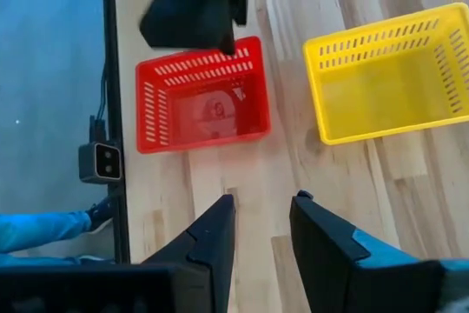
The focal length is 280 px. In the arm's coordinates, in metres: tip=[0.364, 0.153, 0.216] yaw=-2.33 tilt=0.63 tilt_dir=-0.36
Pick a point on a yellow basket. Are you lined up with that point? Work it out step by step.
Yellow basket: at (402, 79)
Where the gripper would land if lowered vertically: (300, 215)
Gap right in the picture: about 0.120 m
Gap up in the picture: about 0.148 m
Picture right, in the arm's axes = (cos(yaw), sin(yaw)) = (cos(-2.33), sin(-2.33)) = (-0.688, -0.725)
Picture up, in the arm's axes = (-sin(yaw), cos(yaw)) = (0.725, -0.688)
Move = gap right * picture right + gap up * picture up = 0.120 * (-0.688, -0.725) + 0.148 * (0.725, -0.688) = (0.025, -0.189) m
Goal = tip + move = (0.364, 0.153) + (0.025, -0.189) = (0.389, -0.036) m
Distance to move = sqrt(0.025^2 + (-0.189)^2) = 0.191 m
Lined up (within 0.02 m)? 0.191 >= 0.02, so no
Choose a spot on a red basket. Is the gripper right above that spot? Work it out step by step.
Red basket: at (201, 87)
Where the gripper would land if lowered vertically: (300, 215)
Gap right in the picture: about -0.115 m
Gap up in the picture: about 0.162 m
Picture right, in the arm's axes = (cos(yaw), sin(yaw)) = (cos(-2.33), sin(-2.33)) = (-0.688, -0.725)
Picture up, in the arm's axes = (-sin(yaw), cos(yaw)) = (0.725, -0.688)
Move = gap right * picture right + gap up * picture up = -0.115 * (-0.688, -0.725) + 0.162 * (0.725, -0.688) = (0.197, -0.028) m
Goal = tip + move = (0.364, 0.153) + (0.197, -0.028) = (0.561, 0.125) m
Distance to move = sqrt(0.197^2 + (-0.028)^2) = 0.199 m
Lined up (within 0.02 m)? 0.199 >= 0.02, so no
